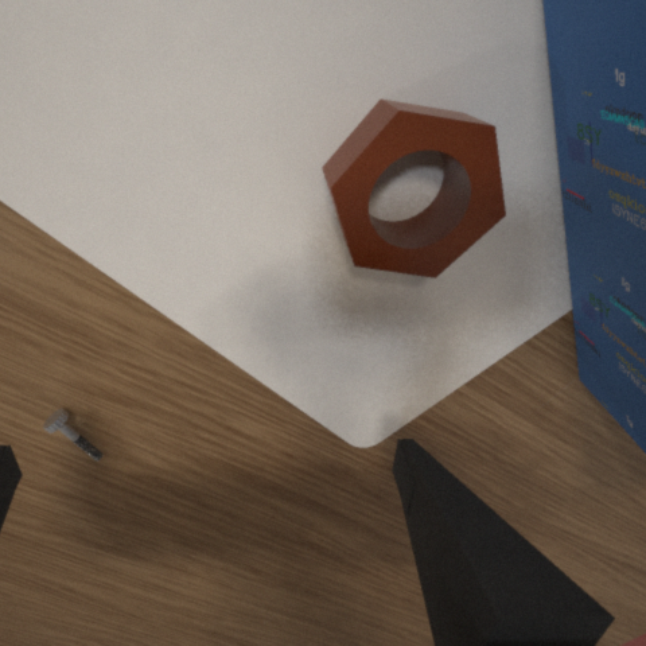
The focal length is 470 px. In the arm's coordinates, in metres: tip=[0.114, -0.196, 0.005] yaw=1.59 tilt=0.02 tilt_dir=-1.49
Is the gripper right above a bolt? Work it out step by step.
Bolt: at (72, 432)
Where the gripper would land: (217, 370)
Error right in the picture ~ -0.056 m
Error up in the picture ~ -0.025 m
Picture right, in the arm's axes = (cos(yaw), sin(yaw)) = (cos(1.59), sin(1.59)) = (-0.019, 1.000)
Picture up, in the arm's axes = (-sin(yaw), cos(yaw)) = (-1.000, -0.019)
Move = error right * picture right + error up * picture up = -0.056 * (-0.019, 1.000) + (-0.025) * (-1.000, -0.019) = (0.026, -0.056) m
Target = tip + move = (0.114, -0.196) + (0.026, -0.056) = (0.140, -0.252) m
Length of the move = sqrt(0.026**2 + (-0.056)**2) = 0.062 m
Lined up (within 0.02 m)? 0.062 >= 0.02, so no
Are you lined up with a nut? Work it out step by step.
Nut: at (450, 210)
Where the gripper would land: (217, 370)
Error right in the picture ~ 0.067 m
Error up in the picture ~ 0.062 m
Picture right, in the arm's axes = (cos(yaw), sin(yaw)) = (cos(1.59), sin(1.59)) = (-0.019, 1.000)
Picture up, in the arm's axes = (-sin(yaw), cos(yaw)) = (-1.000, -0.019)
Move = error right * picture right + error up * picture up = 0.067 * (-0.019, 1.000) + 0.062 * (-1.000, -0.019) = (-0.063, 0.066) m
Target = tip + move = (0.114, -0.196) + (-0.063, 0.066) = (0.051, -0.130) m
Length of the move = sqrt((-0.063)**2 + 0.066**2) = 0.091 m
Lined up (within 0.02 m)? 0.091 >= 0.02, so no
